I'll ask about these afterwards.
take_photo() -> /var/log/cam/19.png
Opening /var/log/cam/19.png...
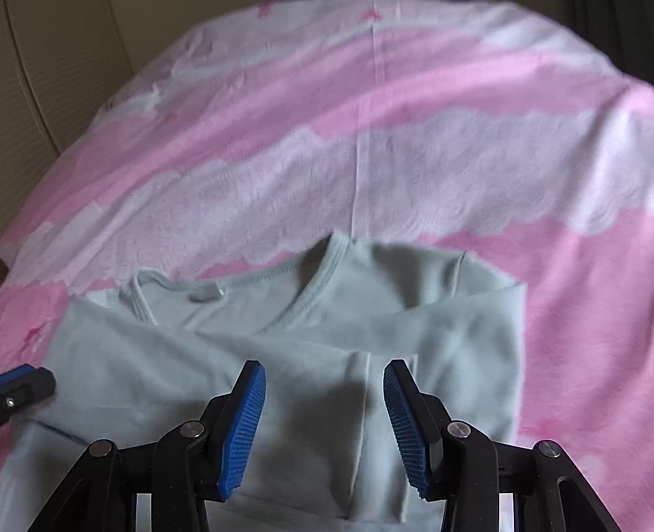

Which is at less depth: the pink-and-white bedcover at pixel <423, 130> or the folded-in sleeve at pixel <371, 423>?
the folded-in sleeve

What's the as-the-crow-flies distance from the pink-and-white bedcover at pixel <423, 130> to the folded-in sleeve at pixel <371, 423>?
approx. 217 mm

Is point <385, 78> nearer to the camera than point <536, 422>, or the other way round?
point <536, 422>

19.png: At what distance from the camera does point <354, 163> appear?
approx. 239 mm

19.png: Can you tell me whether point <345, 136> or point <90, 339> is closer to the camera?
point <90, 339>

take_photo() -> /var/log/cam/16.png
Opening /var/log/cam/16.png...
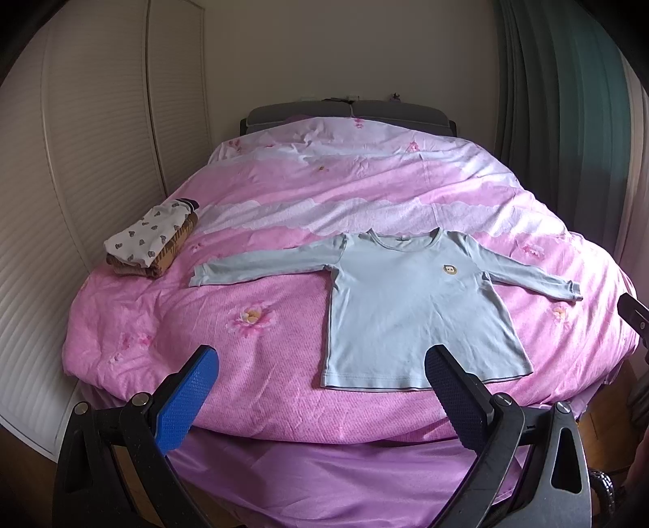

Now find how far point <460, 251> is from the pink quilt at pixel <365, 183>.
approx. 347 mm

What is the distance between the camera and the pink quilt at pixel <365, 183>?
approx. 694 mm

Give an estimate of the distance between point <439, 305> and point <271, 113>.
approx. 2078 mm

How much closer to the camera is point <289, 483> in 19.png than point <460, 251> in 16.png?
378 mm

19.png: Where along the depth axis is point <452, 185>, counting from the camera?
approx. 199 mm

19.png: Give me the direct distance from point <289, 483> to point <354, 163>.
approx. 216 mm

